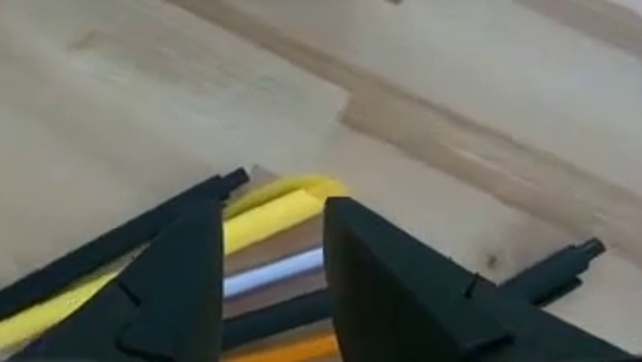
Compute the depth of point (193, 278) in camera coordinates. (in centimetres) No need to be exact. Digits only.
7
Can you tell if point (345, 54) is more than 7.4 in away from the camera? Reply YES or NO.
YES
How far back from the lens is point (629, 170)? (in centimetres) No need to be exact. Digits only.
26
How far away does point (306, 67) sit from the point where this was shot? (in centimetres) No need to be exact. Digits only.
26
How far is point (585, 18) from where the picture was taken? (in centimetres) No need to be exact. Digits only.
28
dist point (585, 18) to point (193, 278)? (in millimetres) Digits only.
248
